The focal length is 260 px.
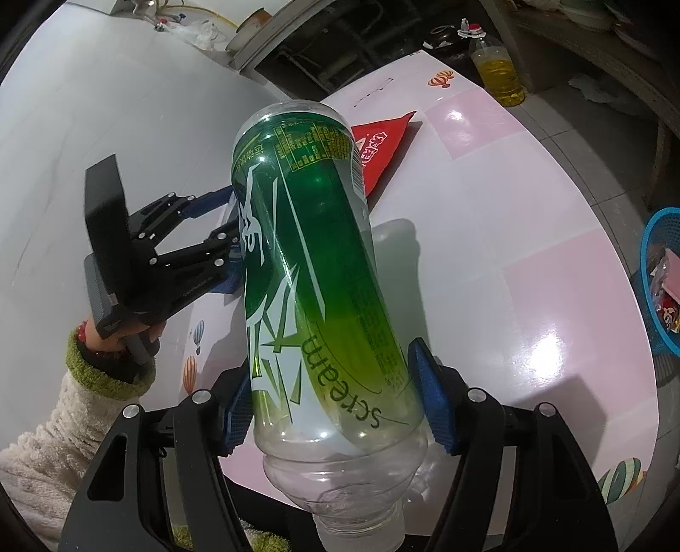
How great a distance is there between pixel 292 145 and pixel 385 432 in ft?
0.382

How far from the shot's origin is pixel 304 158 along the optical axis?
9.9 centimetres

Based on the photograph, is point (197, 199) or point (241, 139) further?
point (197, 199)

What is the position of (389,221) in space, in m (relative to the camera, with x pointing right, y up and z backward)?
(0.042, 0.047, -0.203)

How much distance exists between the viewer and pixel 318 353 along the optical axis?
83mm

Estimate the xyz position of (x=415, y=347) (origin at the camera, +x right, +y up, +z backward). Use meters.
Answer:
(0.034, -0.029, -0.106)

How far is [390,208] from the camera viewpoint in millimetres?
207

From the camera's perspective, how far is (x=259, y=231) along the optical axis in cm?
9.8

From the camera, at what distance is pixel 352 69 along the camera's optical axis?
114.4 cm

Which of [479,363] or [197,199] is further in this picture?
[197,199]

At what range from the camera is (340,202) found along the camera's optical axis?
0.323ft

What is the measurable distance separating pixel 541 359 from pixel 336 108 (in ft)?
1.524

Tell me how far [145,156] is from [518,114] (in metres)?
1.182

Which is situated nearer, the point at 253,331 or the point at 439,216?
the point at 253,331

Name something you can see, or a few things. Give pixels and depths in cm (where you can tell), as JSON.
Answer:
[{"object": "fleecy sleeve", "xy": [60, 421]}, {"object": "green-labelled plastic bottle", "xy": [310, 263], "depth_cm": 9.0}, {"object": "blue basket", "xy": [663, 276]}]

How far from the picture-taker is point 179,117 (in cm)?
56.3

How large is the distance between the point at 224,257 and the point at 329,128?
5.03 inches

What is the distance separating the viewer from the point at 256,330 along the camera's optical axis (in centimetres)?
9.2
